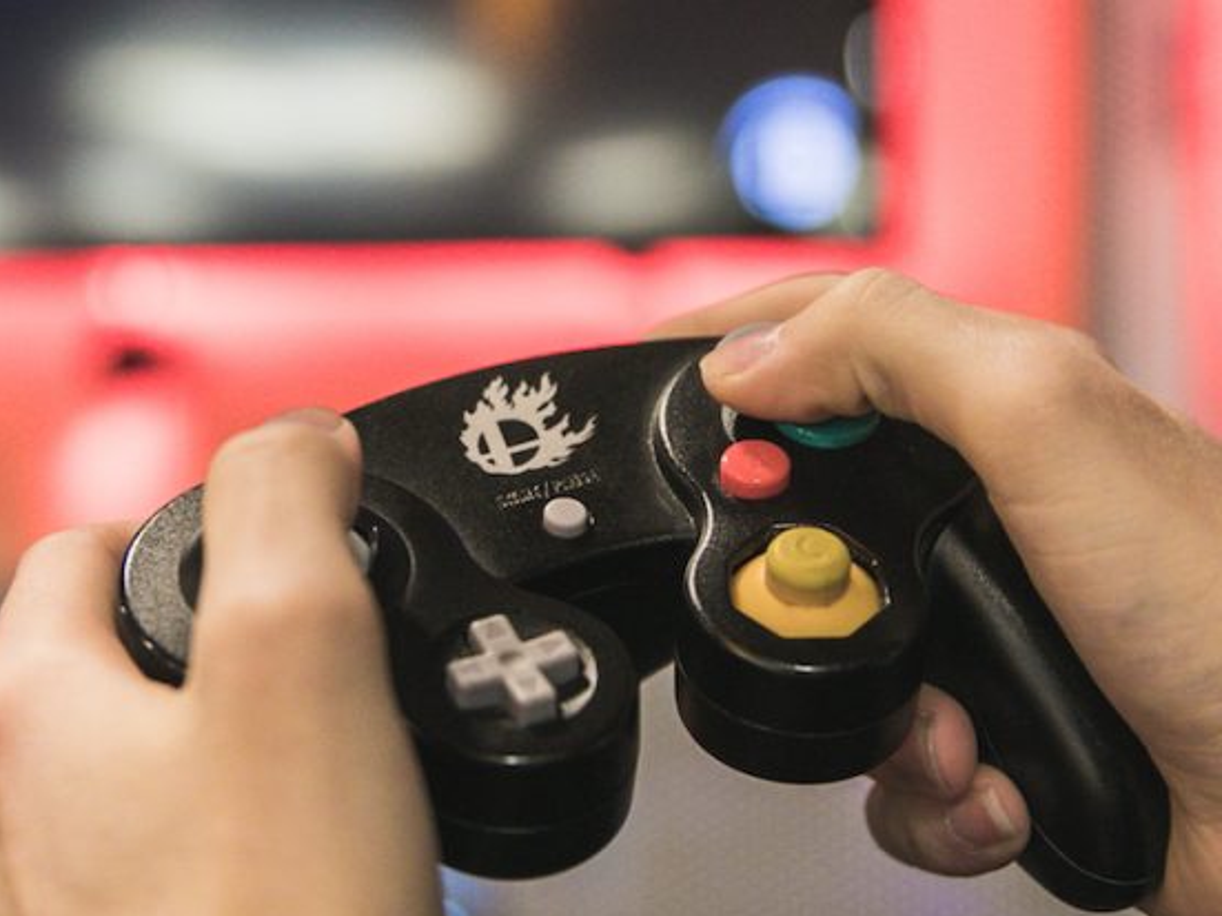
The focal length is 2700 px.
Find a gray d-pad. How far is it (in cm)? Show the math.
Position in the image: (513, 670)
Opposite edges: (446, 670), (579, 670)
Size in pixels = 579 - 446 = 133 px
Physical size ≈ 1.7 cm
Depth = focal length × physical size / size in pixels = 2700 × 1.7 / 133 = 34.5 cm
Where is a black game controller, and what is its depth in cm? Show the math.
Position in the image: (704, 579)
Opposite edges: (163, 509), (1147, 757)
Size in pixels = √((1147 - 163)² + (757 - 509)²) = 1015 px
Physical size ≈ 14.2 cm
Depth = focal length × physical size / size in pixels = 2700 × 14.2 / 1015 = 37.8 cm
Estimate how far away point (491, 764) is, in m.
0.339
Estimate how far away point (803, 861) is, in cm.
51.0
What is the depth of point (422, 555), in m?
0.372
